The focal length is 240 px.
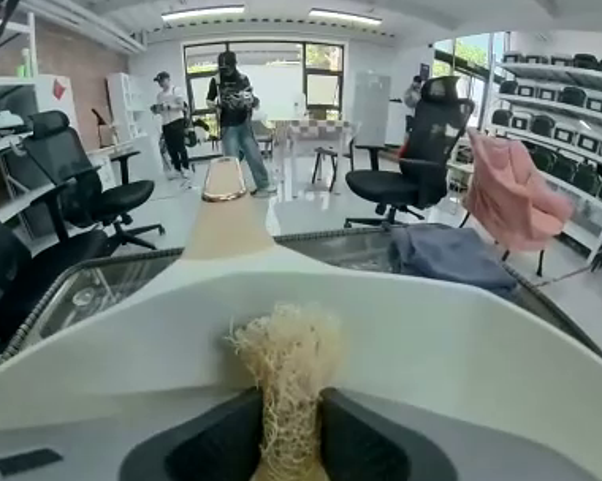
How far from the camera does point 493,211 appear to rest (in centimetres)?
130.2

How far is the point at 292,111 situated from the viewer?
17.390 feet

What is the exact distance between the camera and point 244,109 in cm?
229.5

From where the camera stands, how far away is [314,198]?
2.666 meters

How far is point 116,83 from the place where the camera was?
313.8 centimetres

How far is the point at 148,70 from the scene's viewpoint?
4.111 meters

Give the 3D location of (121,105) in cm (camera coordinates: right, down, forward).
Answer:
(-302.7, -242.5, 334.0)

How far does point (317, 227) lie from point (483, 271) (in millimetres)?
1785

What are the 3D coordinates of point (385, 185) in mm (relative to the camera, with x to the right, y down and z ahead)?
(505, -334, 1404)

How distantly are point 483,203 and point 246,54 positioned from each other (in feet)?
17.983

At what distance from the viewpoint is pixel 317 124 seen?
7.528ft

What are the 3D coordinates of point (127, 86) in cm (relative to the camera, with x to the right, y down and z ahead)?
(-299.3, -282.8, 338.4)

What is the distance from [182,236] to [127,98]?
143.61 inches

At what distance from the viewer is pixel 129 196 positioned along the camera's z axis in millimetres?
1366

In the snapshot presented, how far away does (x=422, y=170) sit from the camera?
3.934 feet
